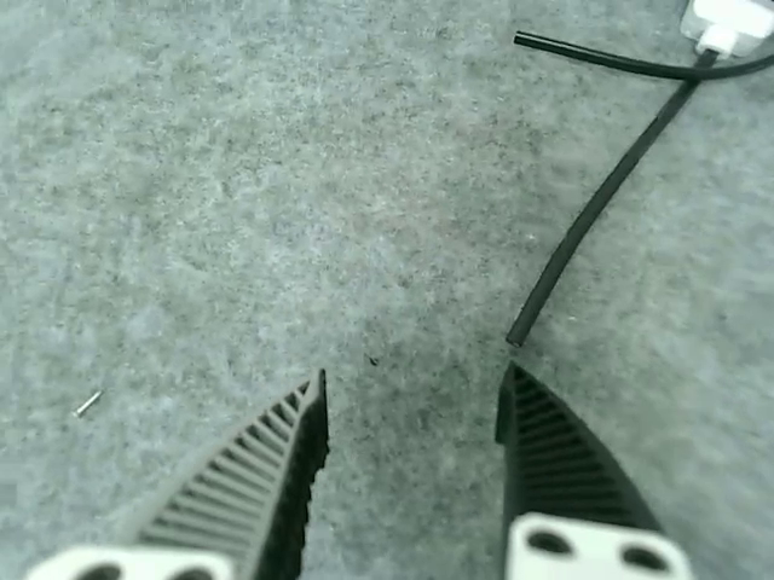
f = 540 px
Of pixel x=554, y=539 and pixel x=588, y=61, pixel x=554, y=539 is higher.
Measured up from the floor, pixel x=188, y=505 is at 8.0cm.
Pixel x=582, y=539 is 9.0cm above the floor.
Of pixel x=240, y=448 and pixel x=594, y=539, pixel x=594, y=539 is higher.
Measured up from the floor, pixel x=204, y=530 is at 8.4cm.
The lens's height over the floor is 16.9cm.
